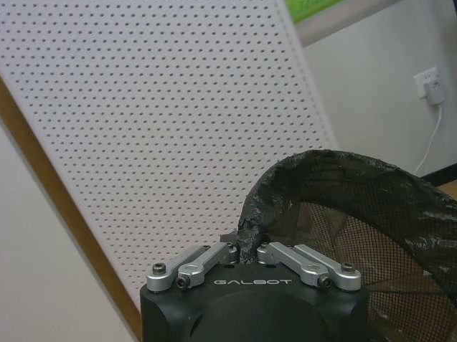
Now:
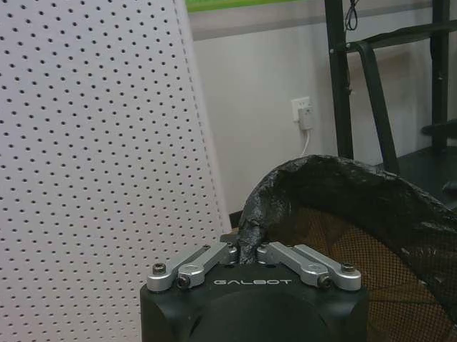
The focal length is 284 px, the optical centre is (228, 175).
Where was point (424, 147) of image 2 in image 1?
out of view
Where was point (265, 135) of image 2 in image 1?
[387, 119]
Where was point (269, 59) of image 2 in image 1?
[381, 41]
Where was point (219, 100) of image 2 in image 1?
[333, 96]
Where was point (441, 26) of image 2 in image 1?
out of view
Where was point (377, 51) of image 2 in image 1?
out of view
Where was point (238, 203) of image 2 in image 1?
hidden
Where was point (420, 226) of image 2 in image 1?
moved
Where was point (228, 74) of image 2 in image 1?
[339, 69]
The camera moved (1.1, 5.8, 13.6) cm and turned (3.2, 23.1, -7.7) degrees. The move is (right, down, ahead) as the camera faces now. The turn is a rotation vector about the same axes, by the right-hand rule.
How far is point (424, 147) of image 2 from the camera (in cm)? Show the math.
Same point in image 1: out of view, so can't triangulate
Depth ≈ 135.5 cm
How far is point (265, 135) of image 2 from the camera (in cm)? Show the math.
Same point in image 1: (387, 119)
Lens distortion: small
Without the rotation = (387, 119) rotated by (-3.2, -23.1, 7.7) degrees = (262, 153)
Shift in y = 153 − 135 = 18 px
Pixels from centre = 153 − 175 = -22 px
Depth = (focal length × move down − pixels from centre × move ahead) ÷ shift = (284 × 5.8 − (-22) × 13.6) ÷ 18 = (1647.2 − (-299.2)) ÷ 18 = 1946.4 ÷ 18 = 108.1 cm
